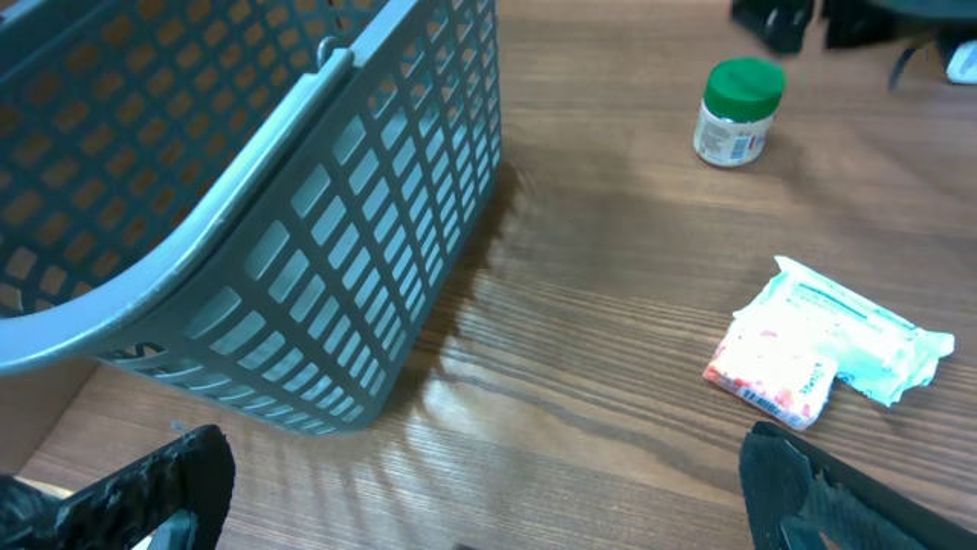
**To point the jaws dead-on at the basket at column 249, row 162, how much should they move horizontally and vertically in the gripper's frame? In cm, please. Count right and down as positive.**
(-8.8, -3.0)

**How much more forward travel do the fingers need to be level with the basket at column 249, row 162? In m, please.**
0.110

